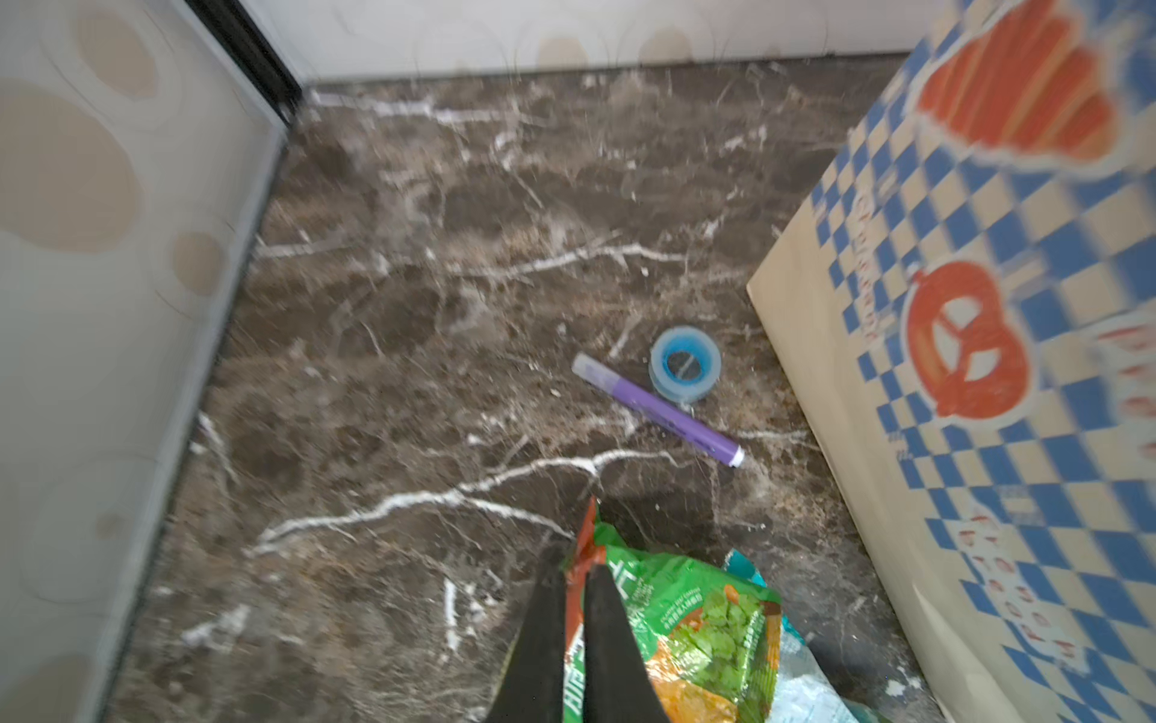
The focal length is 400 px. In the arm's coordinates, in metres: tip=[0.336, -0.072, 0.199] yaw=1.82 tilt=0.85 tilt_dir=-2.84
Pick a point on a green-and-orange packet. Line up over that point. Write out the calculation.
Green-and-orange packet: pixel (699, 619)
Spot straight below the gripper: (590, 555)
Offset right in the image ≈ 0.055 m
Offset up in the image ≈ -0.027 m
Image right, in the arm's axes = (cos(yaw), sin(yaw)) = (cos(1.82), sin(1.82)) = (-0.247, 0.969)
Image up, in the arm's axes = (-sin(yaw), cos(yaw)) = (-0.969, -0.247)
Move = offset right * image right + offset up * image up = 0.055 * (-0.247, 0.969) + (-0.027) * (-0.969, -0.247) = (0.013, 0.060) m
Goal = tip + move = (0.336, -0.072) + (0.013, 0.060) = (0.349, -0.012) m
Length of the move = sqrt(0.013^2 + 0.060^2) = 0.061 m
Already lined up (within 0.02 m)? 0.061 >= 0.02, so no
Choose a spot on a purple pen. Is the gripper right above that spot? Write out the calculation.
Purple pen: pixel (657, 410)
Spot straight below the gripper: (590, 555)
Offset right in the image ≈ 0.049 m
Offset up in the image ≈ 0.086 m
Image right, in the arm's axes = (cos(yaw), sin(yaw)) = (cos(1.82), sin(1.82)) = (-0.247, 0.969)
Image up, in the arm's axes = (-sin(yaw), cos(yaw)) = (-0.969, -0.247)
Move = offset right * image right + offset up * image up = 0.049 * (-0.247, 0.969) + 0.086 * (-0.969, -0.247) = (-0.095, 0.026) m
Goal = tip + move = (0.336, -0.072) + (-0.095, 0.026) = (0.241, -0.046) m
Length of the move = sqrt((-0.095)^2 + 0.026^2) = 0.098 m
Lined up (within 0.02 m)? 0.098 >= 0.02, so no
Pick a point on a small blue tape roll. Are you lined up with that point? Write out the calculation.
Small blue tape roll: pixel (684, 365)
Spot straight below the gripper: (590, 555)
Offset right in the image ≈ 0.072 m
Offset up in the image ≈ 0.120 m
Image right, in the arm's axes = (cos(yaw), sin(yaw)) = (cos(1.82), sin(1.82)) = (-0.247, 0.969)
Image up, in the arm's axes = (-sin(yaw), cos(yaw)) = (-0.969, -0.247)
Move = offset right * image right + offset up * image up = 0.072 * (-0.247, 0.969) + 0.120 * (-0.969, -0.247) = (-0.134, 0.040) m
Goal = tip + move = (0.336, -0.072) + (-0.134, 0.040) = (0.202, -0.032) m
Length of the move = sqrt((-0.134)^2 + 0.040^2) = 0.140 m
Lined up (within 0.02 m)? 0.140 >= 0.02, so no
